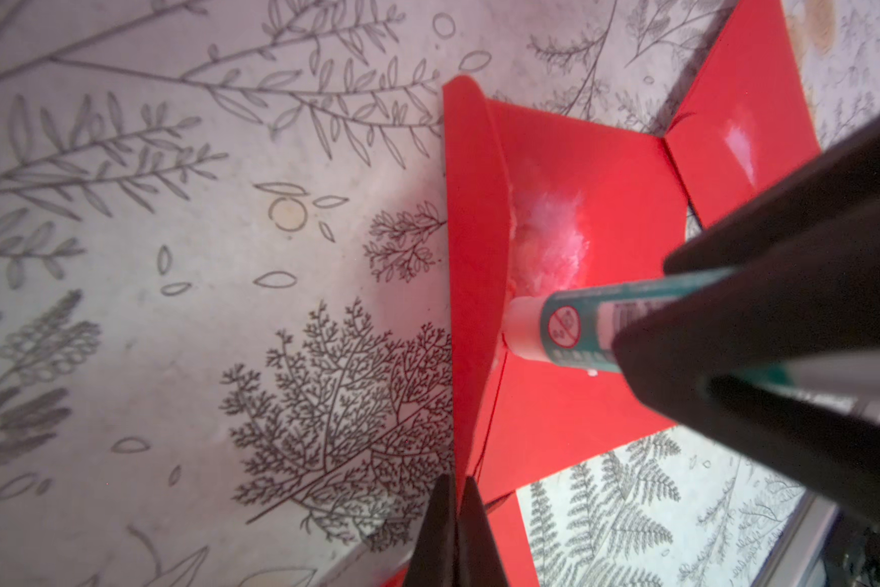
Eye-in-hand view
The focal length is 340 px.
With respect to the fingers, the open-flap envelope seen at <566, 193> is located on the right.
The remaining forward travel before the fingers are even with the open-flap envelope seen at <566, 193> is 5cm.
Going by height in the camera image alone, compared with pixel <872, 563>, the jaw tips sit higher.
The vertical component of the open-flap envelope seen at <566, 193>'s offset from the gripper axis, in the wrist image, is 7cm up.
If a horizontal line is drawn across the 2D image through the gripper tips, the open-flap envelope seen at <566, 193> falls above it.
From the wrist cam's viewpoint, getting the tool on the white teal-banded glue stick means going up.
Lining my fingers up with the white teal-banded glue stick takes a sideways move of 2cm to the right.
